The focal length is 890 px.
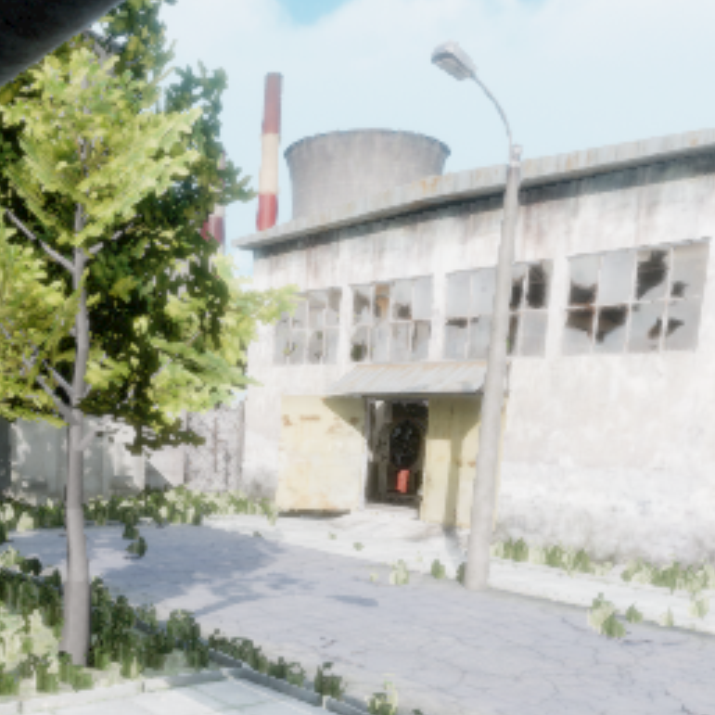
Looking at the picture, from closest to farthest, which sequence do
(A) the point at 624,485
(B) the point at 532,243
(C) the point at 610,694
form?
(C) the point at 610,694 < (A) the point at 624,485 < (B) the point at 532,243

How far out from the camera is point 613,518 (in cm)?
2433

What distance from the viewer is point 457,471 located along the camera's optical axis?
2800 cm

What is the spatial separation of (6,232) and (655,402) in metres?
18.2

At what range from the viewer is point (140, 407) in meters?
10.9

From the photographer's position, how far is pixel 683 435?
23.4 metres

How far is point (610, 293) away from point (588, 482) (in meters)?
24.0

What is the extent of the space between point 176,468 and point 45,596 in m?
24.2

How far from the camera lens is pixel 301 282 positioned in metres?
33.9

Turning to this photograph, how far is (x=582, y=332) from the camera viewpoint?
5117 centimetres

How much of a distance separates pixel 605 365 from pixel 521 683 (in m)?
14.1

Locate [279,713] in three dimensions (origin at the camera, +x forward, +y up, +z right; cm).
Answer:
(993, -420, -89)

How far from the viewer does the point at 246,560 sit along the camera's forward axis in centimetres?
2110

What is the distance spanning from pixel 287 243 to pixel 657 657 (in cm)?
2334

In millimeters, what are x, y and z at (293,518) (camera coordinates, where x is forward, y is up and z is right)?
(30881, -5721, -2268)

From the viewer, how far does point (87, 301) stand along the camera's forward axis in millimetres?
12529

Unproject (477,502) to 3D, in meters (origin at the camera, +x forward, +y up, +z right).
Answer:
(19.32, -3.18, 2.44)

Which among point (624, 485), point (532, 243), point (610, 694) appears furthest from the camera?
point (532, 243)

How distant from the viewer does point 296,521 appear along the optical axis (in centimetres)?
3007

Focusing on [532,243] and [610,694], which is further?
[532,243]

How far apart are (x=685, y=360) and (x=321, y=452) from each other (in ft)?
38.5
